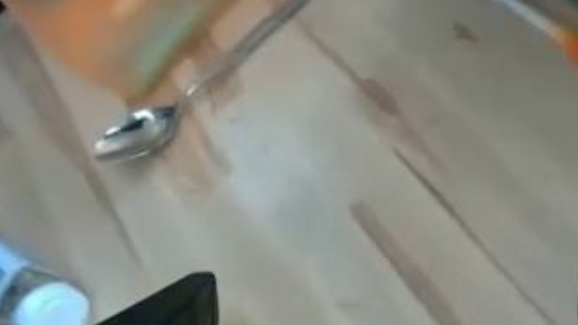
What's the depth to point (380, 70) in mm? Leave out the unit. 379
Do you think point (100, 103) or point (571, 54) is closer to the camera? point (571, 54)
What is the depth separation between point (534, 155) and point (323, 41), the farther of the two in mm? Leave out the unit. 103
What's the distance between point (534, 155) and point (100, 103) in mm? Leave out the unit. 338
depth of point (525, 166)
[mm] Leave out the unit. 308
